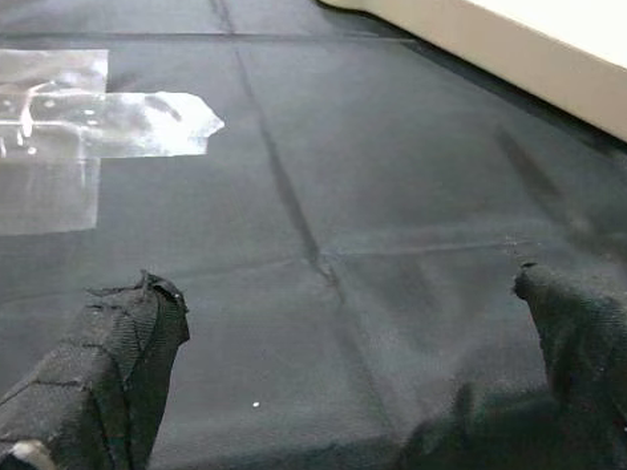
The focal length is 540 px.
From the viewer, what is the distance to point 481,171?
26.1cm

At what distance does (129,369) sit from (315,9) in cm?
36.4

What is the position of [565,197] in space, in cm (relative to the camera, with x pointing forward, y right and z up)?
(25.1, 11.9, 1.8)

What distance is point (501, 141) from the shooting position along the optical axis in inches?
11.24

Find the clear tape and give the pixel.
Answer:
(51, 138)

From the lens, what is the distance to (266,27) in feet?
1.162

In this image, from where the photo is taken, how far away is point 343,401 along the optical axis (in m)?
0.162

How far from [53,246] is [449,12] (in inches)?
11.19

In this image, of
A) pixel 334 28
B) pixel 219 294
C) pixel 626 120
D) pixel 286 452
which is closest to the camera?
pixel 286 452

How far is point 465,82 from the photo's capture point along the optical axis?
0.334m

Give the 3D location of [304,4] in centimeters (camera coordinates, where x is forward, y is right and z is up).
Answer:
(39.4, -0.6, 16.9)

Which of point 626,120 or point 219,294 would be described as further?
point 626,120

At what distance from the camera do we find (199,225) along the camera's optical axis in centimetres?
21.0

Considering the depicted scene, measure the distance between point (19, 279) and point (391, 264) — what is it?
13.1cm

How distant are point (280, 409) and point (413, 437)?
0.041m

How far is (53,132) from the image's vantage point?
0.798 ft

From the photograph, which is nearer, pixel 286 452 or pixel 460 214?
pixel 286 452

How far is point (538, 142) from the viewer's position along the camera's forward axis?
0.947 ft
